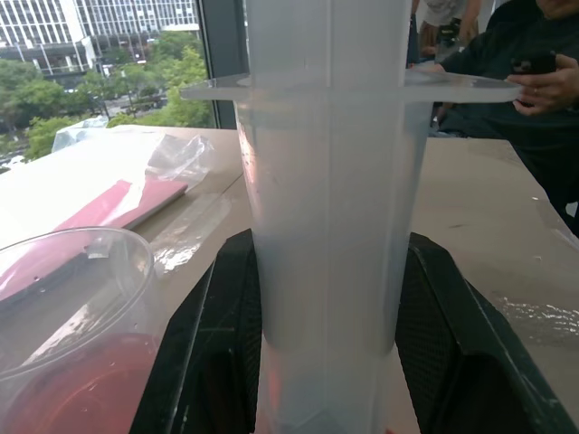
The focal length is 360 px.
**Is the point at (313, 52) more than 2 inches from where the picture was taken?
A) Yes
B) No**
A) Yes

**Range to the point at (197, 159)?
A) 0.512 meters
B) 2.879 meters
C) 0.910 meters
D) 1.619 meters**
A) 0.512 meters

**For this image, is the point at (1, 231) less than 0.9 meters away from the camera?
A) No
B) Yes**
B) Yes

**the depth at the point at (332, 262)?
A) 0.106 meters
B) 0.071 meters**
B) 0.071 meters

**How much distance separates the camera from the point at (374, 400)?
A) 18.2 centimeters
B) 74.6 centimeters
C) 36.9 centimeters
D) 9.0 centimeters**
D) 9.0 centimeters

